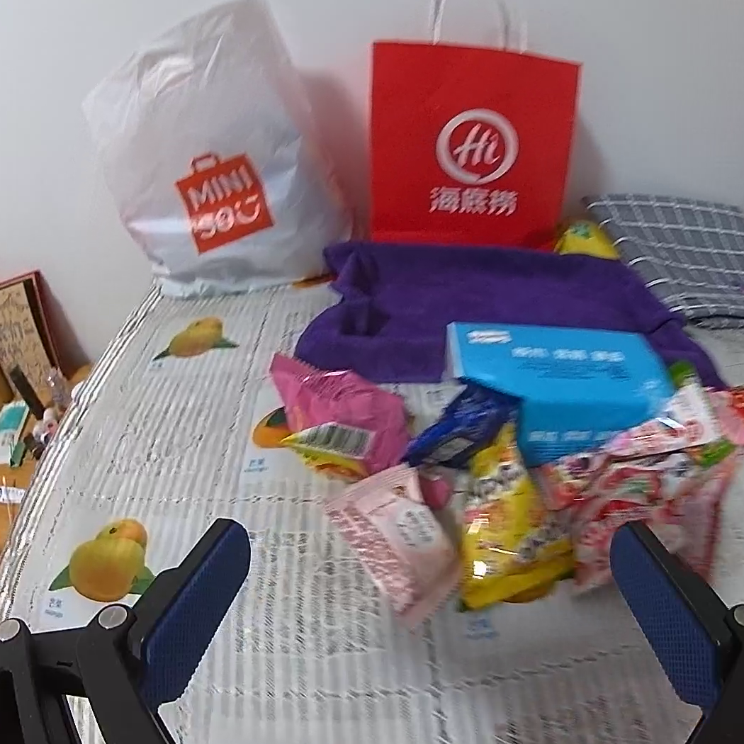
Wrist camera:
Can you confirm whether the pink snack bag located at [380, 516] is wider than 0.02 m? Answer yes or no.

Yes

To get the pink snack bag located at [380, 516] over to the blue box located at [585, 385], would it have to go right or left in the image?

right

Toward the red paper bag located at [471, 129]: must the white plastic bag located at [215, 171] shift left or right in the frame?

right

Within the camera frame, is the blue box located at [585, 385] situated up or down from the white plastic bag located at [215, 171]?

down

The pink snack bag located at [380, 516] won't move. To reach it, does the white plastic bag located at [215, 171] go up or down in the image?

down

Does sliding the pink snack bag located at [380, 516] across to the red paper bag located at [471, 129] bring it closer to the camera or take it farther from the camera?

farther

